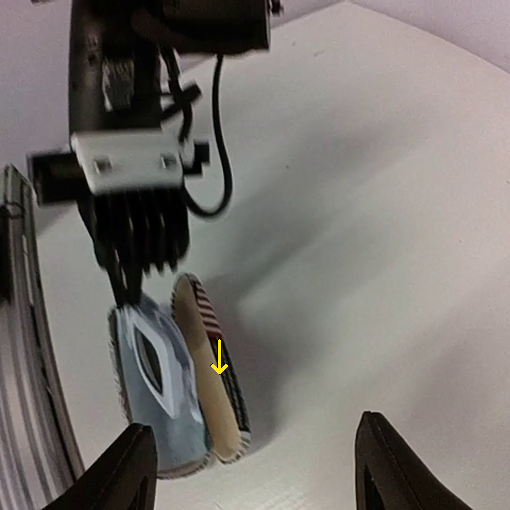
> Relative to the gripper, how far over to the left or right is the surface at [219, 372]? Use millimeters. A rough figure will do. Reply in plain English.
For the fingers to line up with the surface at [219, 372], the hand should shift 18mm to the left.
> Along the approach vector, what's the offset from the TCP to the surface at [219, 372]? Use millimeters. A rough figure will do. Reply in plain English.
Depth-wise, along the approach, the surface at [219, 372] lies in front of the fingers by 123mm.
